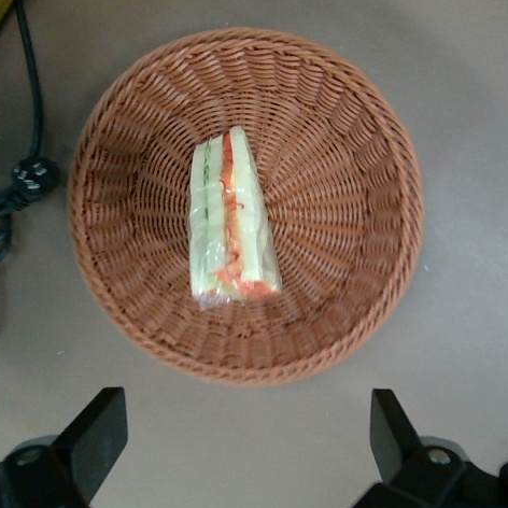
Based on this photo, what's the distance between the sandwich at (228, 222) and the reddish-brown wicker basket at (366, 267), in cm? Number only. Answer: 14.0
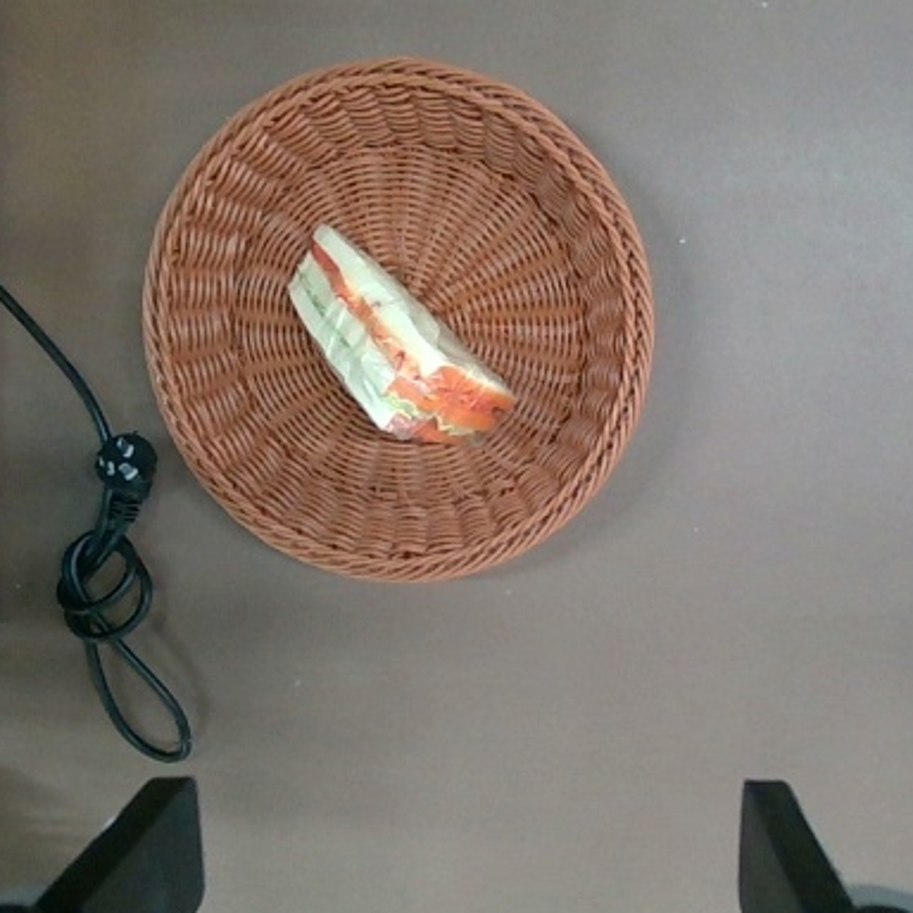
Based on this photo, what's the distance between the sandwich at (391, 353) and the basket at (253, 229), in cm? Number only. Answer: 15.8
